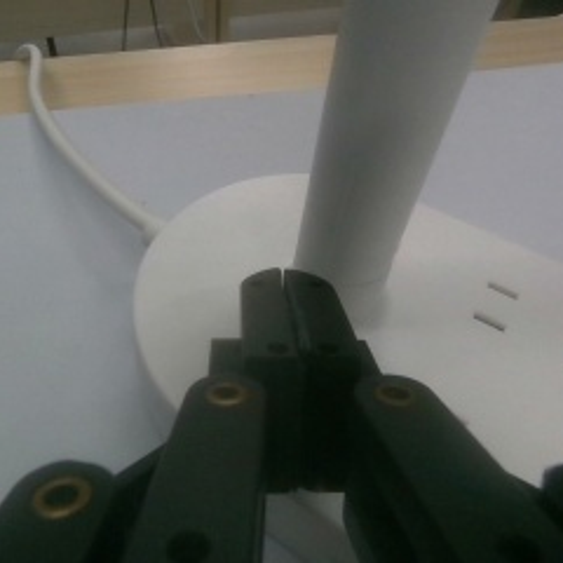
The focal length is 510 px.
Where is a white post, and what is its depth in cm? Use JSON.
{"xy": [407, 43], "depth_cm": 7.4}
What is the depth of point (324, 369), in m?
0.077
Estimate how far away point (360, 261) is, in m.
0.090
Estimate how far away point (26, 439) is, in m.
0.133
